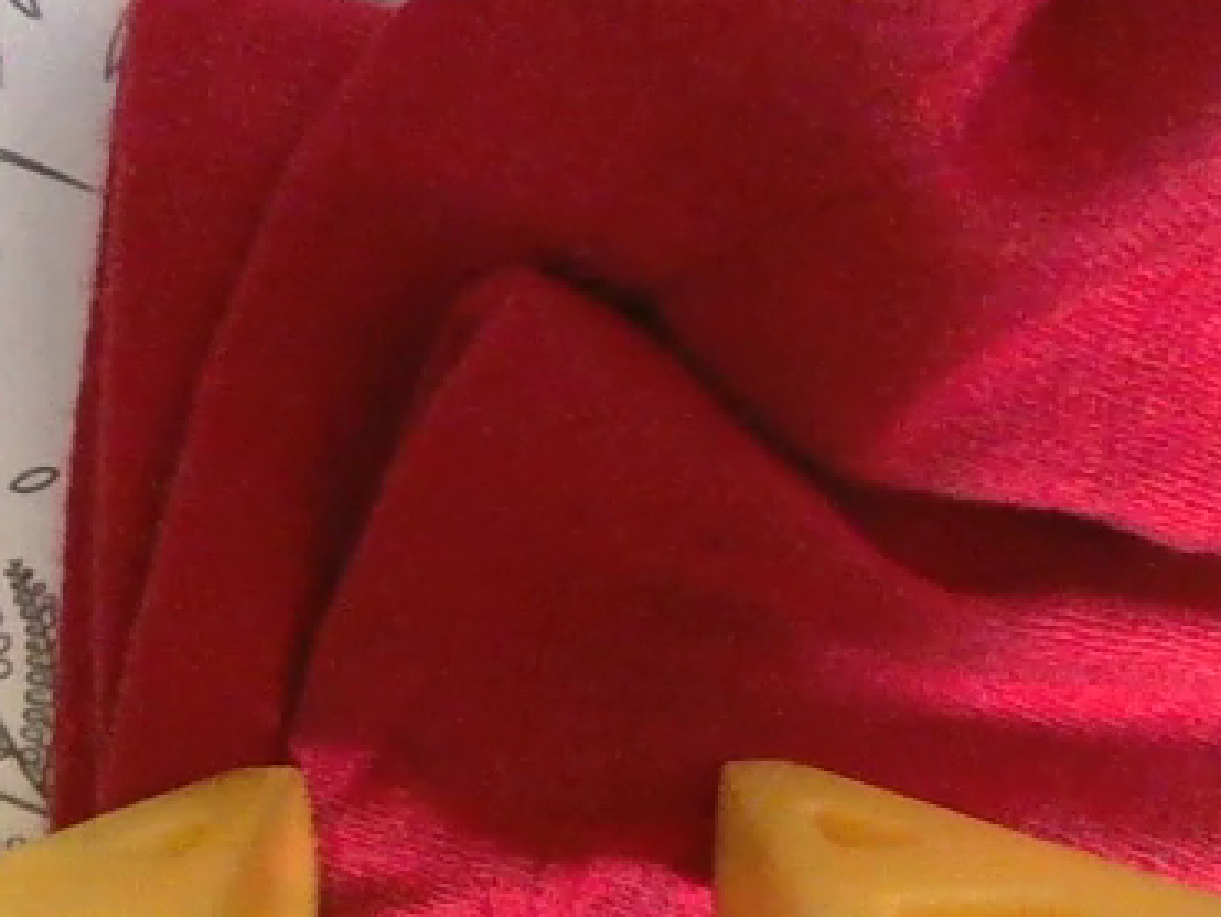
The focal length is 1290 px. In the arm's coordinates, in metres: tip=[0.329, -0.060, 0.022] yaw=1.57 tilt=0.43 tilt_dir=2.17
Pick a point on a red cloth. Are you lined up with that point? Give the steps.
Red cloth: at (888, 299)
Going straight down, the gripper lands at: (512, 816)
Gap right in the image ≈ 0.026 m
Gap up in the image ≈ 0.038 m
Image right, in the arm's axes = (cos(yaw), sin(yaw)) = (cos(1.57), sin(1.57)) = (0.001, 1.000)
Image up, in the arm's axes = (-sin(yaw), cos(yaw)) = (-1.000, 0.001)
Move = gap right × image right + gap up × image up = 0.026 × (0.001, 1.000) + 0.038 × (-1.000, 0.001) = (-0.038, 0.026) m
Goal = tip + move = (0.329, -0.060) + (-0.038, 0.026) = (0.291, -0.034) m
Length of the move = √((-0.038)² + 0.026²) = 0.046 m
Lined up (within 0.02 m)? 0.046 ≥ 0.02, so no
